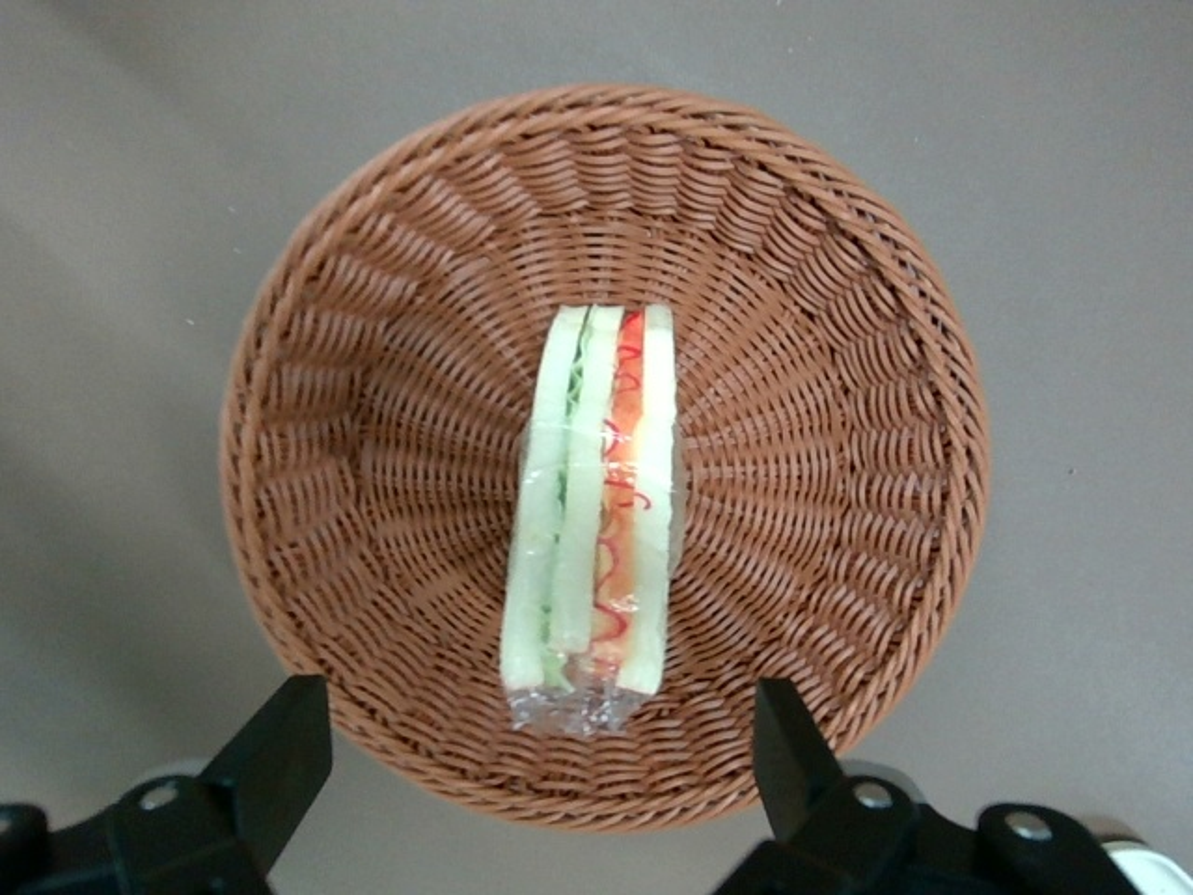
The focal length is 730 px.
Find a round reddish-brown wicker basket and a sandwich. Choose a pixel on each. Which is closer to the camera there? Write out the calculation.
Round reddish-brown wicker basket: at (355, 373), depth ≈ 30.7 cm
Sandwich: at (593, 523), depth ≈ 23.1 cm
Depths: 23.1 < 30.7
Answer: sandwich
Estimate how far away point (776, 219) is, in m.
0.275
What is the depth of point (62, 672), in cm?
35.1
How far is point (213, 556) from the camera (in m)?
0.339
